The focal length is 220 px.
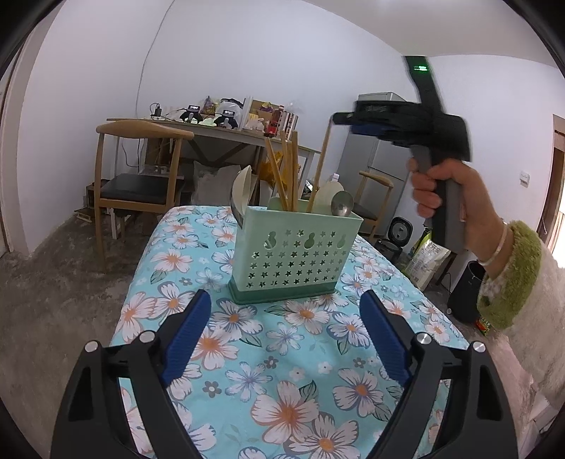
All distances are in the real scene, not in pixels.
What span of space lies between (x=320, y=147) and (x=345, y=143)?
346 millimetres

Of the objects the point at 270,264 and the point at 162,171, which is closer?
the point at 270,264

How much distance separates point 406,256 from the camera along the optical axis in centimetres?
214.2

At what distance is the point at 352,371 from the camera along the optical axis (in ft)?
0.724

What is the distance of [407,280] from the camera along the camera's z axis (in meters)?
0.471

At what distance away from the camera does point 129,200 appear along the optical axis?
2.413 feet

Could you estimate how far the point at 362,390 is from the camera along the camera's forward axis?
0.194 m

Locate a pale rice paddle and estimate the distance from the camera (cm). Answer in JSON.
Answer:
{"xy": [326, 201], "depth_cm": 34.7}

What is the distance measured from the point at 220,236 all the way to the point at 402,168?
7.818 feet

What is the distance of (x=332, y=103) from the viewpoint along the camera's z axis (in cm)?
216.7

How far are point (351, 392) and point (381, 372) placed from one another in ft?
0.205

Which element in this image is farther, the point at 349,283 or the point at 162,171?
the point at 162,171

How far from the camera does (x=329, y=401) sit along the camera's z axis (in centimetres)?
17.8

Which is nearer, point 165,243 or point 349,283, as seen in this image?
point 165,243

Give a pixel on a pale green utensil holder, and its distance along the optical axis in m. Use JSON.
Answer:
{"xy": [297, 254], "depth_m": 0.302}

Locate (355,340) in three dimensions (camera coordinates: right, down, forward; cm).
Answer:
(10.3, 14.4, 27.1)

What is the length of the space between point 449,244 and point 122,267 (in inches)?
48.97

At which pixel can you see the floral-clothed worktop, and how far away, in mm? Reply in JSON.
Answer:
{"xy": [303, 353], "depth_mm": 236}

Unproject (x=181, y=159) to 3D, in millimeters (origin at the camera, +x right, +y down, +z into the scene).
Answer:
(-939, -737, 1778)

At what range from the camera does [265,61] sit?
1777mm
